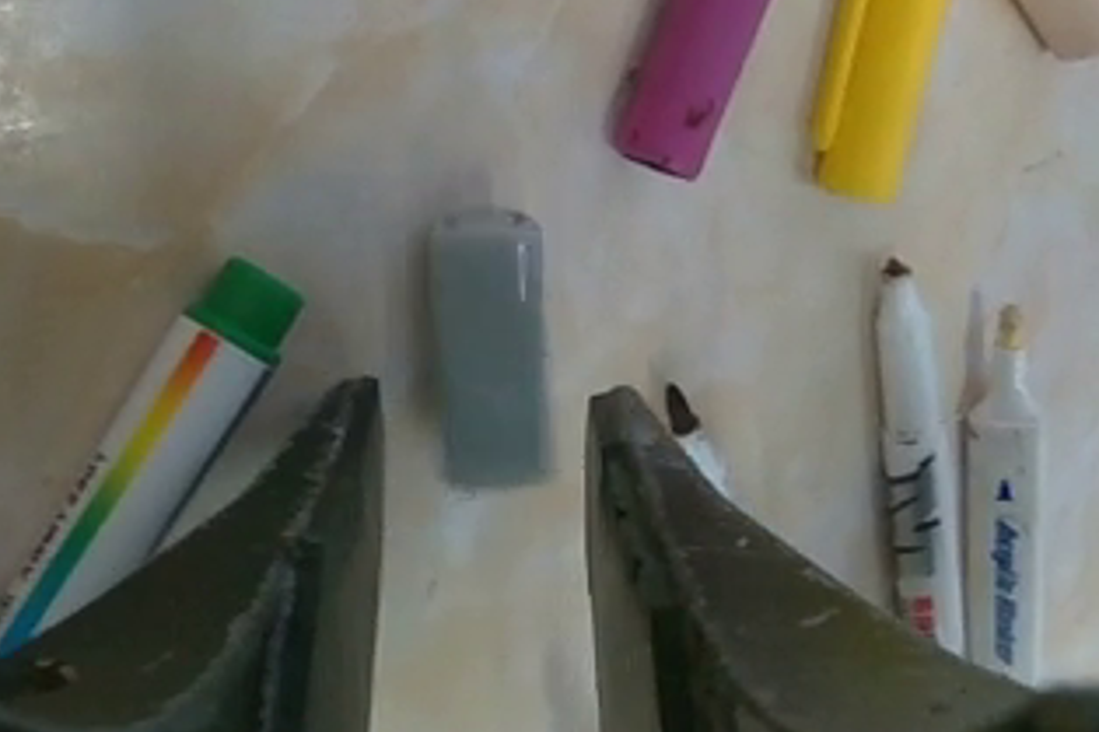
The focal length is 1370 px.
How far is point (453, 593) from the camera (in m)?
0.171
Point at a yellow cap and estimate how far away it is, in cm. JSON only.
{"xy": [887, 50], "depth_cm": 18.7}
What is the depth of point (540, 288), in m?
0.156
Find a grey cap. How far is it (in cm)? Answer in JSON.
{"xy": [488, 344], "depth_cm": 15.4}
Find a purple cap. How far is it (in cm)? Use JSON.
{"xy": [708, 54], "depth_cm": 16.3}
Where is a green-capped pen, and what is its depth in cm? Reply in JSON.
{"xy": [155, 450], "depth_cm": 12.9}
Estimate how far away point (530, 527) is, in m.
0.177
